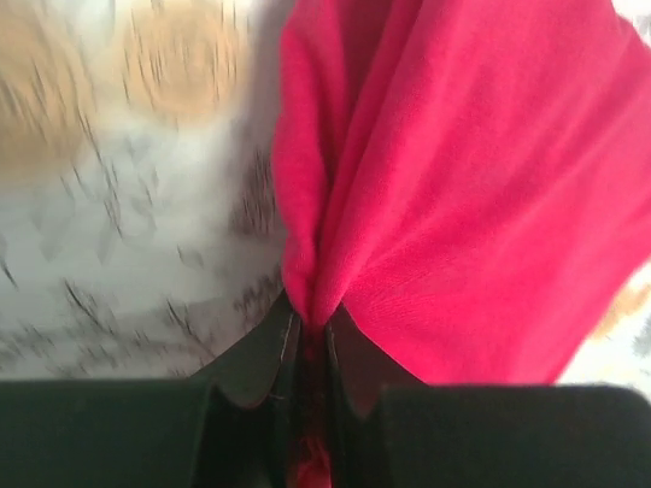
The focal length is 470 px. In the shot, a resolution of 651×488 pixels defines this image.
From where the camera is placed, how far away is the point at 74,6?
9.2 centimetres

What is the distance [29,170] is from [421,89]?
0.09 m

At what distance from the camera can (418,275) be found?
16.0cm

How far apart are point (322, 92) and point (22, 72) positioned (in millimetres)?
63

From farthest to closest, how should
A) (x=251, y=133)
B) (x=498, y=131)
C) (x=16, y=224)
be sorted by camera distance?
(x=498, y=131)
(x=251, y=133)
(x=16, y=224)

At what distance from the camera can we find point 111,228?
0.12 m

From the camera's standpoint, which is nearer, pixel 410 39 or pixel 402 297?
pixel 410 39

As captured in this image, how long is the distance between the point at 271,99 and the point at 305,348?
0.213 feet

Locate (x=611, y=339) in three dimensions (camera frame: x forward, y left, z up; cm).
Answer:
(35.7, -21.5, -7.1)

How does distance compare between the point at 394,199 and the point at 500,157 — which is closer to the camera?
the point at 394,199

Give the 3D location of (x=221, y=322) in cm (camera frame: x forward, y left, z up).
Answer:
(14.7, 3.3, -2.4)

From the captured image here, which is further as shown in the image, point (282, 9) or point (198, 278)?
point (198, 278)

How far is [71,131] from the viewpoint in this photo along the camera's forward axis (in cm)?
10.1

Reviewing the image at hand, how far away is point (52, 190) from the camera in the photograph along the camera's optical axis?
0.10m

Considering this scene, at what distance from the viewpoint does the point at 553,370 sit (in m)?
0.28

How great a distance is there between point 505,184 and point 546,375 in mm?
159

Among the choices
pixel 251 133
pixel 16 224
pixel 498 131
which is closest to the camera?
pixel 16 224

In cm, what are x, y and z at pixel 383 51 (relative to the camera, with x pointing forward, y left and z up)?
(11.2, -1.4, 4.6)

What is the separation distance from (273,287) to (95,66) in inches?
3.19

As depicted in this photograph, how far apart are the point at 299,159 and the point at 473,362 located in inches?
5.58

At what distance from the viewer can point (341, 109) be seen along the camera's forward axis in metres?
0.11

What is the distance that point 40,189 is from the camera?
0.10m

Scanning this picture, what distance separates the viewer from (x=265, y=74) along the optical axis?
0.12 m
